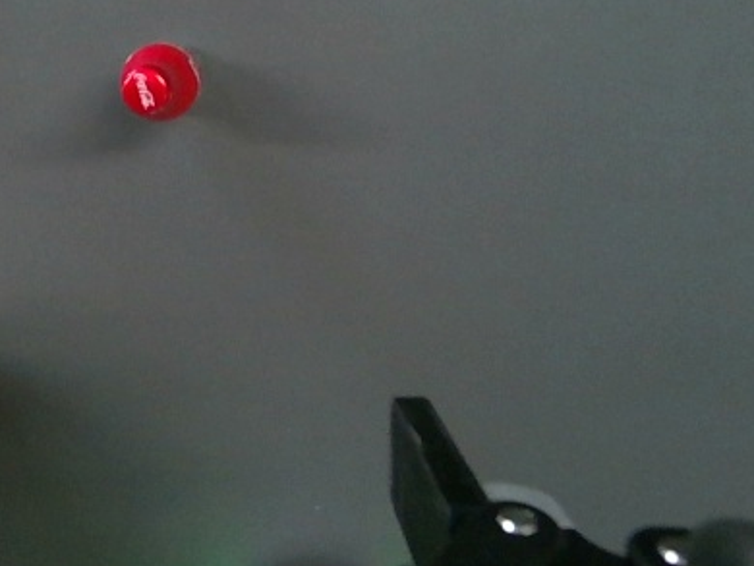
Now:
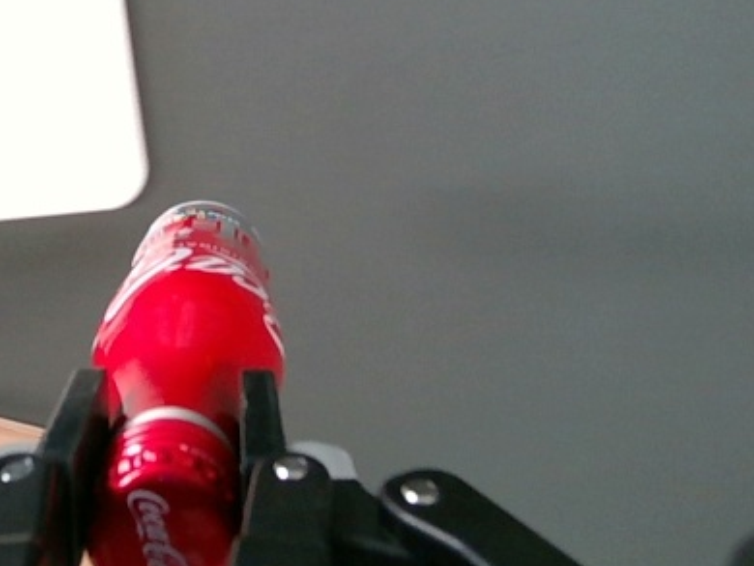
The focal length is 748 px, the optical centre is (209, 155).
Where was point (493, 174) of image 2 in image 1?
[270, 68]
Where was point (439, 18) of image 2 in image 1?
out of view
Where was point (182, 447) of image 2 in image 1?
moved
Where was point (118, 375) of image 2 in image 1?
moved
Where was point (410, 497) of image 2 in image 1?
on the gripper
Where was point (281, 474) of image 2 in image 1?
on the gripper
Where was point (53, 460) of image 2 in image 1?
on the gripper
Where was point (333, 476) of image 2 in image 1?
on the gripper
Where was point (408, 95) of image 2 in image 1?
out of view
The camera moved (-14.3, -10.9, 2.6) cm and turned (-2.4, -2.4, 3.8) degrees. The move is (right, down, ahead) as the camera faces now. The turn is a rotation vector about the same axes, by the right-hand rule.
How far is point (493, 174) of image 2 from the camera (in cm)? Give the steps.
Same point in image 1: (270, 68)
Lens distortion: small
With the camera's turn undone = (270, 68) rotated by (2.4, 2.4, -3.8) degrees = (295, 31)
Parallax in x = 295 − 493 = -198 px
Pixels from centre = 295 − 209 = 86 px
Depth = (focal length × move right − pixels from centre × move ahead) ÷ parallax = (748 × (-14.3) − 86 × 2.6) ÷ (-198) = (-10696.4 − 223.6) ÷ (-198) = -10920 ÷ (-198) = 55.2 cm
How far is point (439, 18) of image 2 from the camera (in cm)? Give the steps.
Same point in image 1: out of view, so can't triangulate
Estimated depth ≈ 52.7 cm
